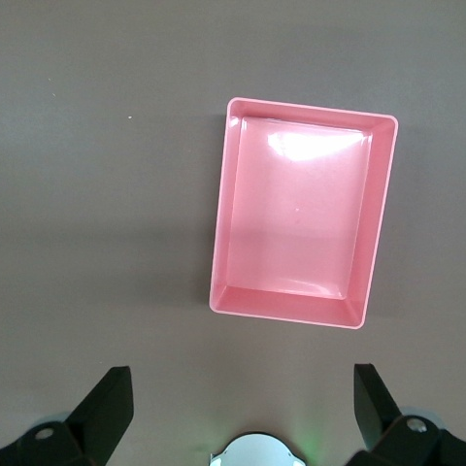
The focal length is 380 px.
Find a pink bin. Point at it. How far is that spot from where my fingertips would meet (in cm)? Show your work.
Where the fingertips would meet: at (243, 371), depth ≈ 16.4 cm
Pink bin: at (306, 174), depth ≈ 63.6 cm
Forward = object depth - fingertip depth = 63.6 - 16.4 = 47.2 cm
Right of the fingertips ≈ 7.5 cm
Down from the fingertips ≈ -16.2 cm
Straight-line distance = √(forward² + right² + down²) = √(47.2² + 7.5² + (-16.2)²) = 50.5 cm
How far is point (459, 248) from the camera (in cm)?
65.0
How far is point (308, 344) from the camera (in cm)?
69.3
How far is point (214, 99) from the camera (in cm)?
61.7
